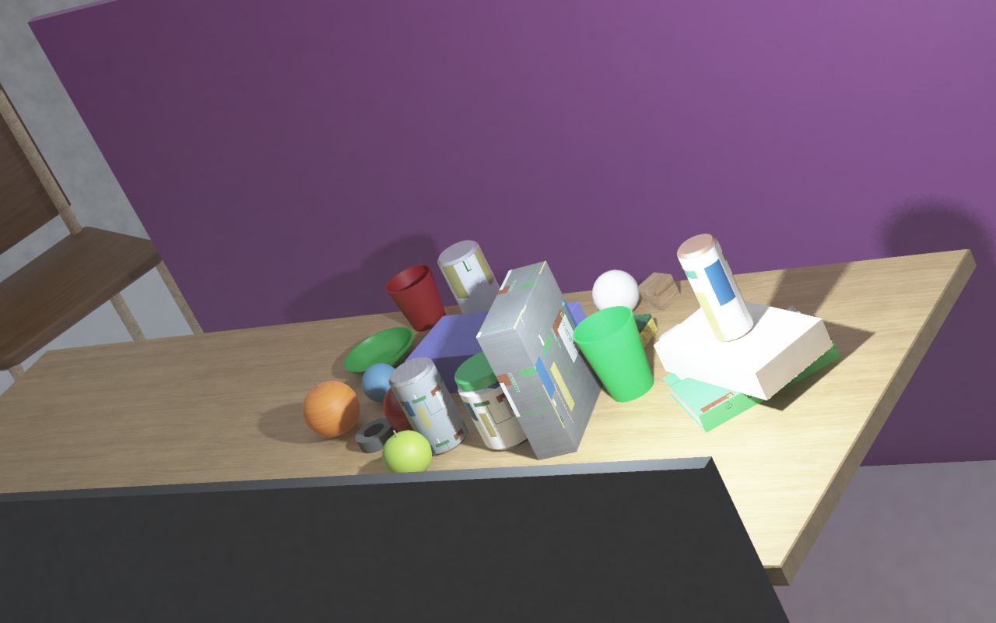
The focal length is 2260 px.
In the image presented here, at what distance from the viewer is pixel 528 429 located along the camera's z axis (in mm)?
2913

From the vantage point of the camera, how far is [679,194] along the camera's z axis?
140.89 inches

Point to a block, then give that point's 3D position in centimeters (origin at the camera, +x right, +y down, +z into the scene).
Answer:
(658,291), at (22.3, -2.8, 313.7)

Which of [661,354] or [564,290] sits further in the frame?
[564,290]

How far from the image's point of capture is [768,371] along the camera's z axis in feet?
9.046

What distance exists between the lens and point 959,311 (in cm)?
344.6

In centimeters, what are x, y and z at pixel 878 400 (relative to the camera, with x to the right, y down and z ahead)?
(45.7, 10.7, 270.8)

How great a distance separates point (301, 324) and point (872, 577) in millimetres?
991

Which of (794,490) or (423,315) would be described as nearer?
(794,490)

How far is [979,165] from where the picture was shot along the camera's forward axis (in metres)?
3.271

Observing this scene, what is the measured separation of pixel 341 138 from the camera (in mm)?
3873

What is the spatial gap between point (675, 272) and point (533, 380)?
86.2cm

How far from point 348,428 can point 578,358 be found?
415 mm

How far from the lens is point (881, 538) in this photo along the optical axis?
3538 millimetres

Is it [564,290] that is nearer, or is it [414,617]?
[414,617]

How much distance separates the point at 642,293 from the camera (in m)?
3.161

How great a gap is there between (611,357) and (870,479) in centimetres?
91.9

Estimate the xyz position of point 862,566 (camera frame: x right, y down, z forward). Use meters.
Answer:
(0.564, 0.394, 3.496)
